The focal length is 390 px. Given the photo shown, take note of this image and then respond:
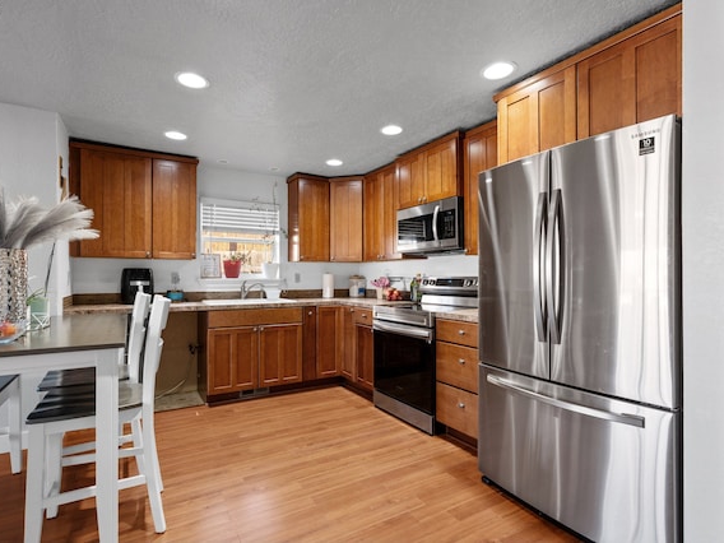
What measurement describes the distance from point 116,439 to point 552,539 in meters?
1.90

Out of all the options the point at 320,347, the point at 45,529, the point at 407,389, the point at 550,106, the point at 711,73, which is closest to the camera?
the point at 711,73

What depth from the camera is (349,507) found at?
1.99 meters

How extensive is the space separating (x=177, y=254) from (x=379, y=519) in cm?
296

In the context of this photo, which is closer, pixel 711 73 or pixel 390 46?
pixel 711 73

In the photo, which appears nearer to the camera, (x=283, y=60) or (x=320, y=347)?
(x=283, y=60)

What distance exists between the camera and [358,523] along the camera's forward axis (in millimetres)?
1866

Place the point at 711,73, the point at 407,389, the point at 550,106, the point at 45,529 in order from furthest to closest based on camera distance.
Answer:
the point at 407,389
the point at 550,106
the point at 45,529
the point at 711,73

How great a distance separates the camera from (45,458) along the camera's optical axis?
1.57 meters

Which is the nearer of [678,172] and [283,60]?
[678,172]

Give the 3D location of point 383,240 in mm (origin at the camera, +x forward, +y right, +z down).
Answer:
(4119, 216, -328)

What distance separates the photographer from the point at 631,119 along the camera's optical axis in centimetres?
188

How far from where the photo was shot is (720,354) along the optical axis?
54.5 inches

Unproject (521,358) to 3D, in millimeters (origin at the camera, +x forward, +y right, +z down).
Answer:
(2015, 810, 444)

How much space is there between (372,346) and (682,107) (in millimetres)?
2717

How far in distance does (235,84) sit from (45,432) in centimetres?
205

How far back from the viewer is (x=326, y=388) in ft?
13.4

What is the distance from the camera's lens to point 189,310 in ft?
11.2

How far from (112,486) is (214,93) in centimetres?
223

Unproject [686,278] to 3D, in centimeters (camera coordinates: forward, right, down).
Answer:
(147, 119, 3)

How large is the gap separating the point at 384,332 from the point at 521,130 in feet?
6.08

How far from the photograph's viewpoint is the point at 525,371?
1993 mm

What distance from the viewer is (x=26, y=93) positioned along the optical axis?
97.6 inches
